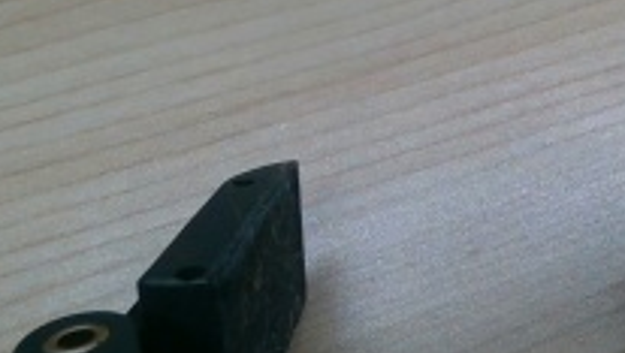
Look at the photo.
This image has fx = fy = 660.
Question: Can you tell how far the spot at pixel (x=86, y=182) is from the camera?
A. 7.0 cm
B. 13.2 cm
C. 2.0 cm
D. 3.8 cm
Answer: B

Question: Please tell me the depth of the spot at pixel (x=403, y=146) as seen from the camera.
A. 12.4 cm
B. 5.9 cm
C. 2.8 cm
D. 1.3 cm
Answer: A

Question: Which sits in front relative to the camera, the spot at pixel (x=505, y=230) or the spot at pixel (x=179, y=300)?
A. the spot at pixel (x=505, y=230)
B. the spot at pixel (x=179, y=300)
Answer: B

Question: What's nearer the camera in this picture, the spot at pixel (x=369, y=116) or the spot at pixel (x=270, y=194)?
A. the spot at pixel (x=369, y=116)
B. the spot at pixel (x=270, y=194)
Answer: B

